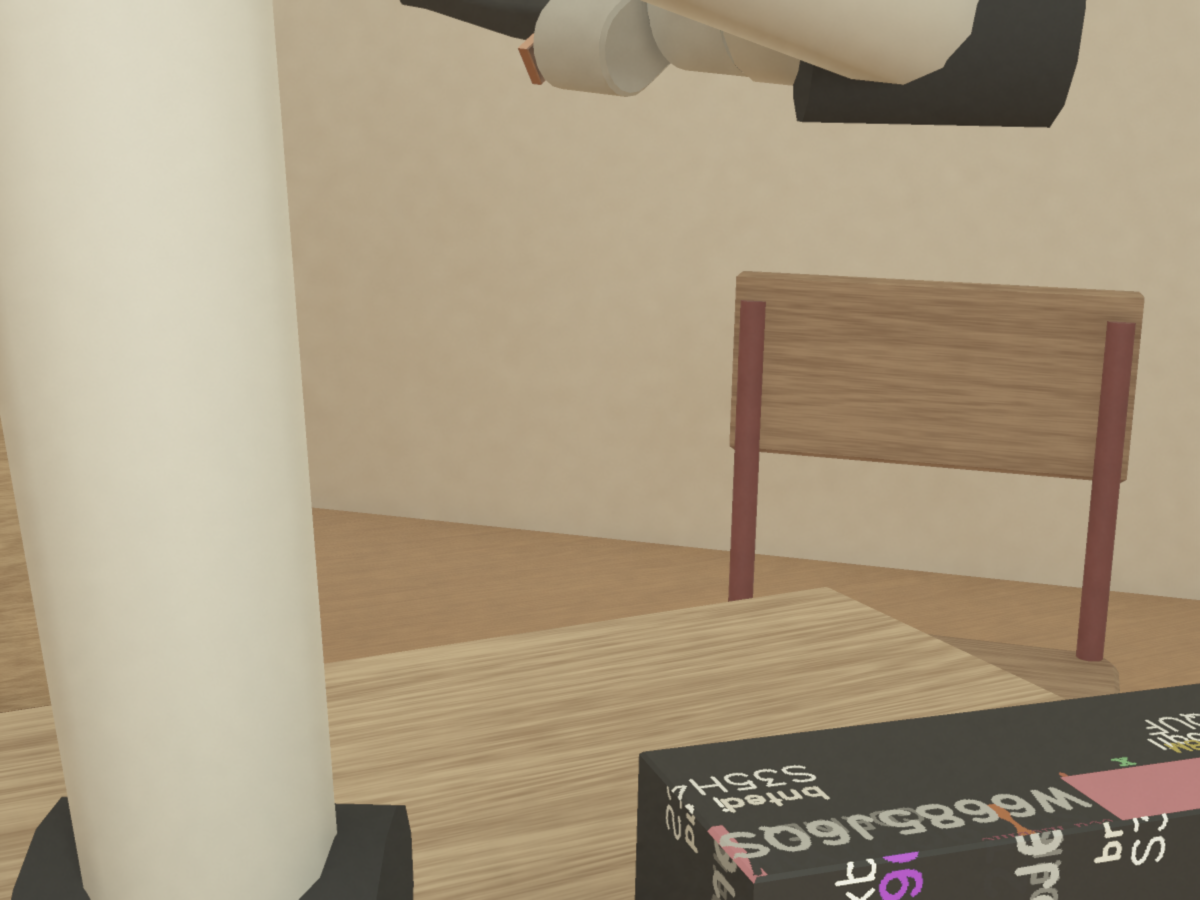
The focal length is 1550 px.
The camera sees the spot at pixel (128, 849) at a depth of 14.0 in.
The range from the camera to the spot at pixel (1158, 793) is 12.1 in.
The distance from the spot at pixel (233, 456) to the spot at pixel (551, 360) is 133.0 in.
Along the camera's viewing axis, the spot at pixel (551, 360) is 145.2 in out.
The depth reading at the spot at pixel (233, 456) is 12.5 in.
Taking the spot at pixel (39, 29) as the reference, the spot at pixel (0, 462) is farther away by 88.6 in.
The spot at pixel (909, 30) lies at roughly 19.5 in from the camera.
